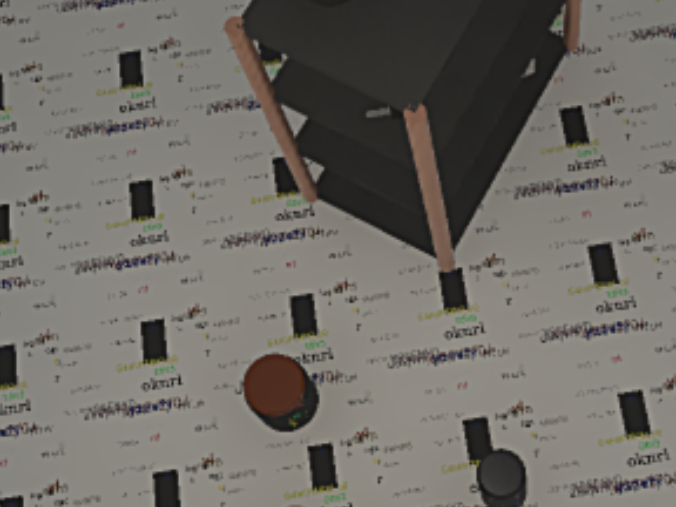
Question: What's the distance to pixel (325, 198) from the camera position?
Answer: approximately 1.71 metres

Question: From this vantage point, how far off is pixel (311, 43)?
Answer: approximately 1.27 metres

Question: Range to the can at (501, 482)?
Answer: approximately 1.46 metres

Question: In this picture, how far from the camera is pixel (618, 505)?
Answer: approximately 1.57 metres

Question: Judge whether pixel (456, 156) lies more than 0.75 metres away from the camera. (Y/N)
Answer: Y

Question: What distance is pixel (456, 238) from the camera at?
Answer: approximately 1.67 metres

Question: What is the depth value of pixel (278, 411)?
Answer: approximately 1.55 metres

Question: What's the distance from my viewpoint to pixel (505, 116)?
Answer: approximately 1.71 metres

